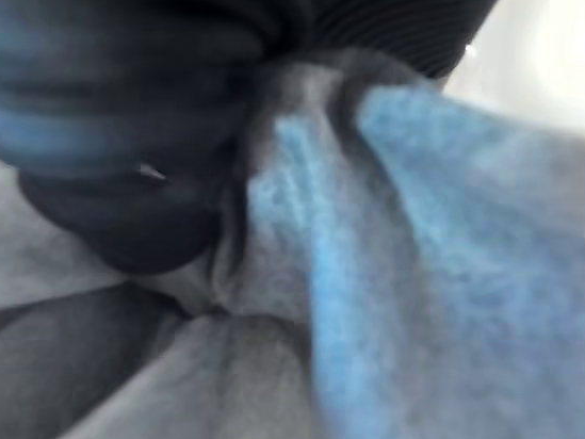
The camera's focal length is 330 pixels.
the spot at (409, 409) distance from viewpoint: 7 centimeters
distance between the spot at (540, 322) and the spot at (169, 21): 10 centimeters
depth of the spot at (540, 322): 7 centimeters
